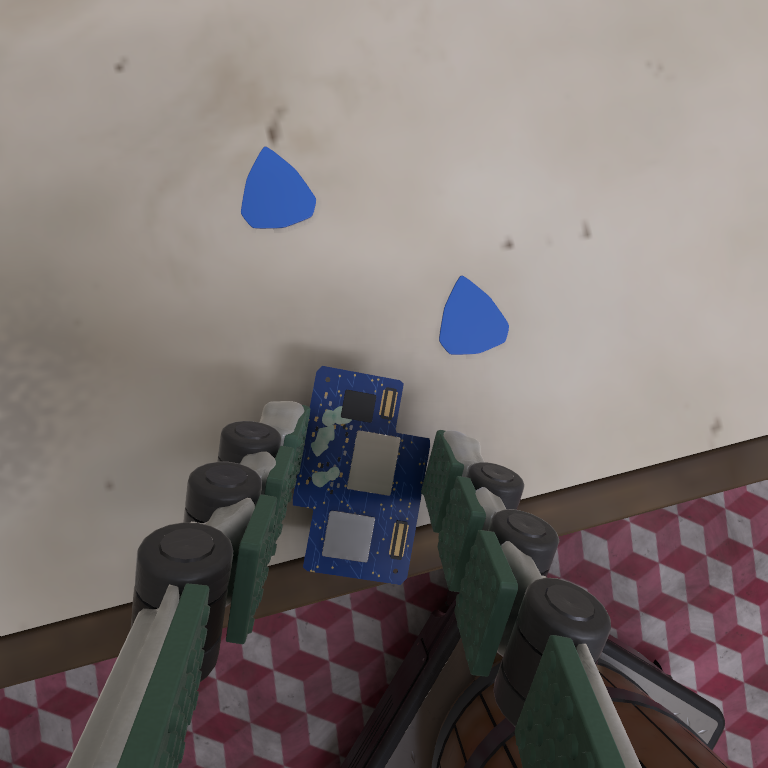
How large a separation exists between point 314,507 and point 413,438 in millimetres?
38

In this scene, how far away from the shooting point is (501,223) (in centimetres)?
20.0

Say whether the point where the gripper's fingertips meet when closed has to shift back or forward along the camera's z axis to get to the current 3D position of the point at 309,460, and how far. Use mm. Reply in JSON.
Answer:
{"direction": "forward", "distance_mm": 19}

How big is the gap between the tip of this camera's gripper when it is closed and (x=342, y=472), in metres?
0.02

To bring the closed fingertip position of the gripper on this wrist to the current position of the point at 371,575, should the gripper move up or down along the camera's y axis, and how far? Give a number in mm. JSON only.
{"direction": "down", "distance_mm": 34}

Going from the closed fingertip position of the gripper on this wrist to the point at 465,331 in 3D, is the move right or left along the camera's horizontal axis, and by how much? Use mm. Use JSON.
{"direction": "right", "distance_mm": 35}

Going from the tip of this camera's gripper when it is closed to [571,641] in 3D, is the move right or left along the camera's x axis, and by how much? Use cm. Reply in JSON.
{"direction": "right", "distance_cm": 3.5}

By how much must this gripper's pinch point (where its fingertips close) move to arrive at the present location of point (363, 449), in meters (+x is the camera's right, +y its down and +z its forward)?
(-0.002, -0.006, 0.020)

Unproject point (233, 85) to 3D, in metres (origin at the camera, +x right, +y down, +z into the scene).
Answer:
(-0.054, -0.107, 0.191)

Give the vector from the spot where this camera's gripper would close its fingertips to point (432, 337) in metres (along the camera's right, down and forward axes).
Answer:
(0.022, -0.044, 0.050)

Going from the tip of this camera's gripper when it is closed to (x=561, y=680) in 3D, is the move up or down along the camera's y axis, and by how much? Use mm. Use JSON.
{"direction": "down", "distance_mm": 18}

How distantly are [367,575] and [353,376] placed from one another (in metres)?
0.06

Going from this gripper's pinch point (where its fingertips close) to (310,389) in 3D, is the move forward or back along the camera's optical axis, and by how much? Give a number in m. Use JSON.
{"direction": "forward", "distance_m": 0.045}

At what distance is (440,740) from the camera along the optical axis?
0.77 m

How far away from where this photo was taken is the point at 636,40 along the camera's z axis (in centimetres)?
20.7

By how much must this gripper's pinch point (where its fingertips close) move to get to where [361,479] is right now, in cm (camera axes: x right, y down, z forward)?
(-0.3, 0.3, 1.9)

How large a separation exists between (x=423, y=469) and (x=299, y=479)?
0.129 ft

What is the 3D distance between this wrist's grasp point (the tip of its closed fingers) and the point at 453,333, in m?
0.07

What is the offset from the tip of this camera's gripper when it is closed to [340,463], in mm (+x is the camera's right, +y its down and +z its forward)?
(-9, -1, 20)

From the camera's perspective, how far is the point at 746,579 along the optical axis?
1.03 meters
